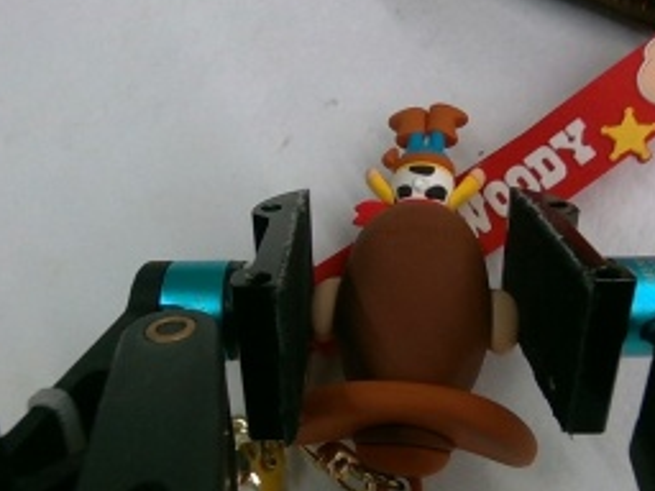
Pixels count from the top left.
In this picture, how far from the camera is the point at (533, 139)? Use cm. Return JSON.
Answer:
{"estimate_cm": 11.3}
What distance separates the point at (198, 47) from the camera? Use cm. Return JSON.
Answer:
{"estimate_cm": 14.4}
Nearer to camera: the point at (574, 147), or the point at (95, 60)? Return JSON.
Answer:
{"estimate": "point at (574, 147)"}
How far does the point at (321, 313) lie from the point of view of this shot? Use cm. Return JSON.
Answer:
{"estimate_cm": 9.7}
How much distance separates the camera from the point at (646, 310)? Use cm. Return JSON.
Answer:
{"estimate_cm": 7.3}
